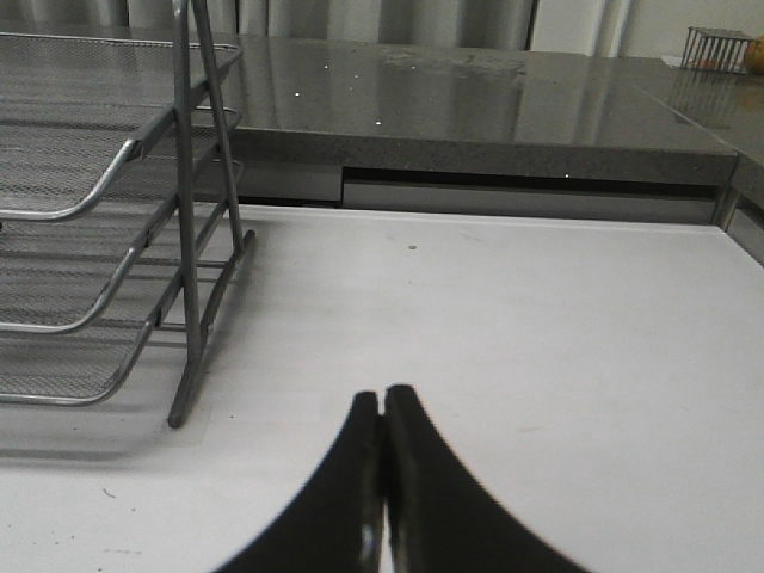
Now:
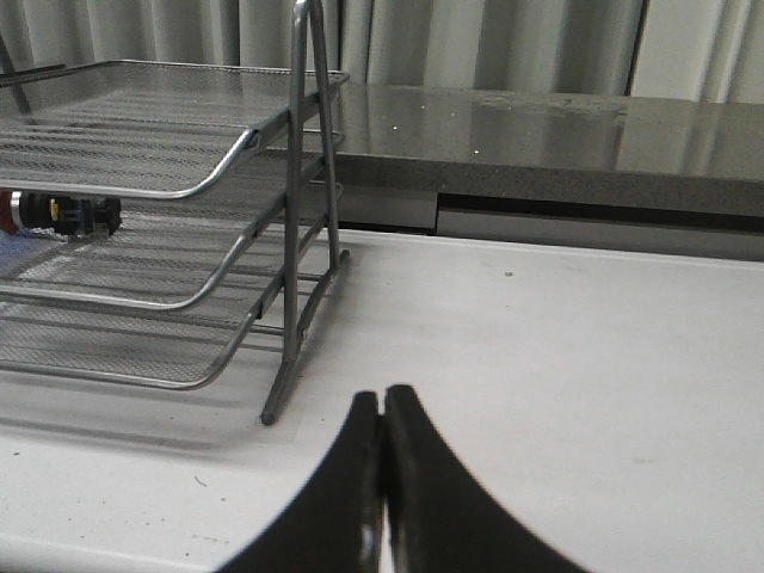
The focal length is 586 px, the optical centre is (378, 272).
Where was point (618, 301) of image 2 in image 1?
[513, 270]
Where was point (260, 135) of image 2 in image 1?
[143, 145]
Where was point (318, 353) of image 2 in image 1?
[225, 346]
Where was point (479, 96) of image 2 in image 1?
[383, 52]
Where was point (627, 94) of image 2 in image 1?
[526, 47]
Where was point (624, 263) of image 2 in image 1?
[520, 229]
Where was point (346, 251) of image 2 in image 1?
[251, 231]
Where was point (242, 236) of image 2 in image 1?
[132, 249]
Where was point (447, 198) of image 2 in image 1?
[351, 171]
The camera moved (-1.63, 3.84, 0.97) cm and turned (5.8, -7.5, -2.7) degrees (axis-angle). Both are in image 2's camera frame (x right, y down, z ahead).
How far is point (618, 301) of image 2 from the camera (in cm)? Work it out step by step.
Match in image 1: (513, 270)
Lens distortion: small
Without the rotation = (513, 270) rotated by (-5.8, 7.5, 2.7) degrees = (596, 339)
Shift in y = 339 - 301 = 38 px
Pixels from centre = 339 - 272 = 67 px
Depth = (focal length × move down - pixels from centre × move ahead) / shift = (586 × 3.84 - 67 × 0.97) / 38 = (2250.24 - 64.99) / 38 = 2185.25 / 38 = 57.5 cm
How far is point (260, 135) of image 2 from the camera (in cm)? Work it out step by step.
Match in image 1: (143, 145)
Lens distortion: small
Without the rotation = (143, 145) rotated by (-5.8, 7.5, 2.7) degrees = (236, 201)
Shift in y = 201 - 135 = 66 px
Pixels from centre = 201 - 272 = -71 px
Depth = (focal length × move down - pixels from centre × move ahead) / shift = (586 × 3.84 - (-71) × 0.97) / 66 = (2250.24 - (-68.87)) / 66 = 2319.11 / 66 = 35.1 cm
